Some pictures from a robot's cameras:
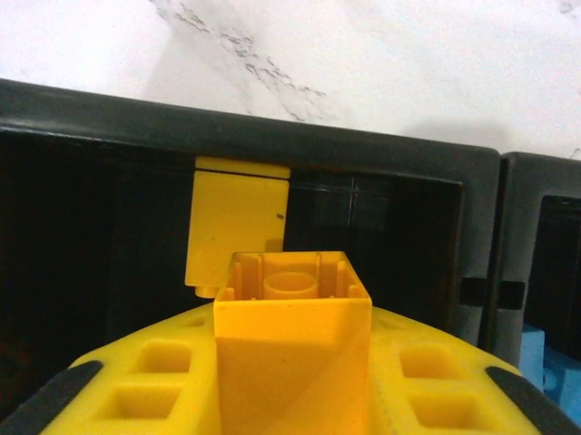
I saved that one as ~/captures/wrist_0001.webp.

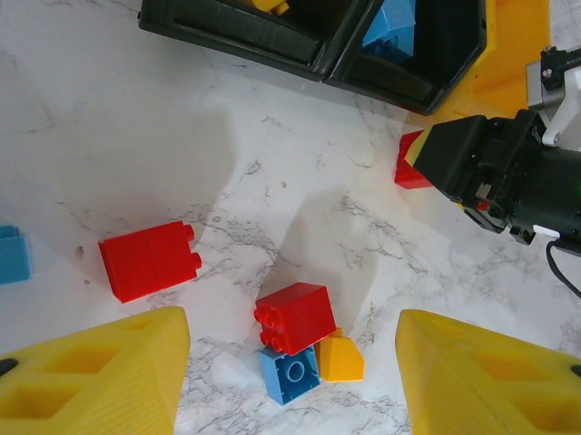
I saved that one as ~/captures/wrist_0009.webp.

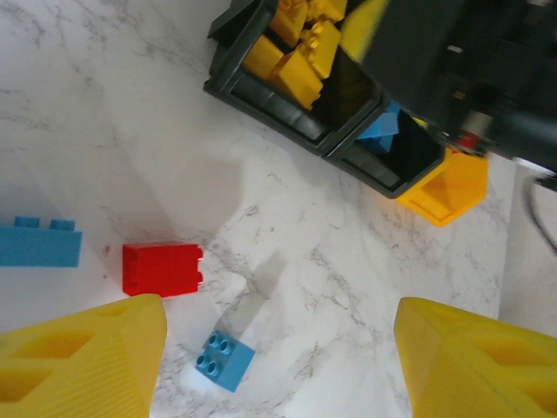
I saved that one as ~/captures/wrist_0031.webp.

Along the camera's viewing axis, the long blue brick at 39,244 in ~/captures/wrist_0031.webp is 6.5 inches out.
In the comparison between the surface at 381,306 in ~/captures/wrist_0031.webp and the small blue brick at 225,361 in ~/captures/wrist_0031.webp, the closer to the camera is the small blue brick at 225,361 in ~/captures/wrist_0031.webp.
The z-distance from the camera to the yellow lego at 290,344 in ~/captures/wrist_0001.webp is 2.8 inches.
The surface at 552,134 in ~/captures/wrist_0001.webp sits 6.9 inches from the camera.
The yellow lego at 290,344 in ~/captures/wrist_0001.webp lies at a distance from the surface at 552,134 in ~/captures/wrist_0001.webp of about 7.1 inches.
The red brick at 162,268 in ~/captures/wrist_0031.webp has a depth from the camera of 8.1 inches.
